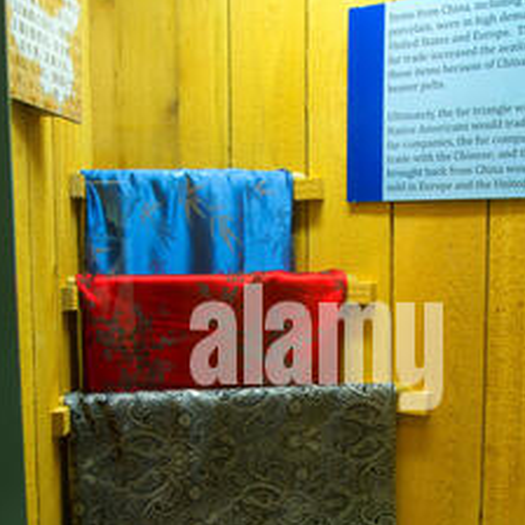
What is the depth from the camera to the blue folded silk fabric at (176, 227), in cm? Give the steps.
Opposite edges: (84, 223), (292, 221)
True size parallel to the image plane ≈ 36.7 cm
Apparent size = √((292 - 84)² + (223 - 221)²) = 208 px
Focal length ≈ 890 px
Depth = focal length × true size / apparent size = 890 × 36.7 / 208 = 157.0 cm
